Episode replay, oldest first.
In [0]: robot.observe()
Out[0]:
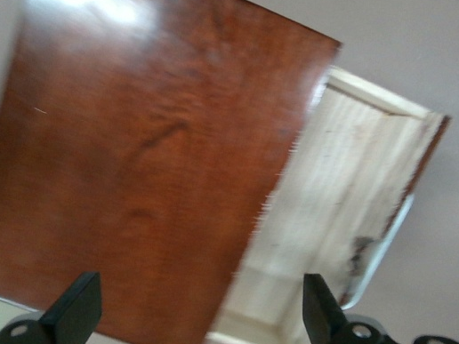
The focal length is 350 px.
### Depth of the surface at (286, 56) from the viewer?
about 0.288m

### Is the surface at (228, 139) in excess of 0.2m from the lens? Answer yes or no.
yes

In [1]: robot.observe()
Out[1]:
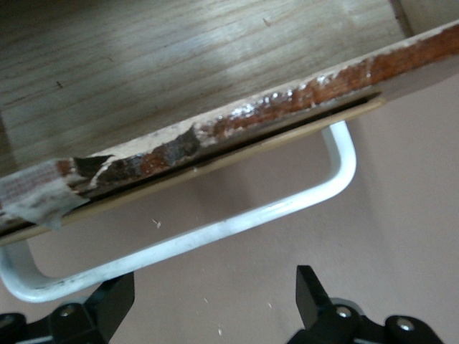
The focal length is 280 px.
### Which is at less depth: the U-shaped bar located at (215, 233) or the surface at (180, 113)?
the U-shaped bar located at (215, 233)

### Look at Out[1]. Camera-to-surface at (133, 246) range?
about 0.275m

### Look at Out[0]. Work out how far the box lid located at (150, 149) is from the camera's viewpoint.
about 0.303m

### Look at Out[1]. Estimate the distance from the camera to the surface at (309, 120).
about 0.105m

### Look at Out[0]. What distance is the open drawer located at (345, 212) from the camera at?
about 0.403m

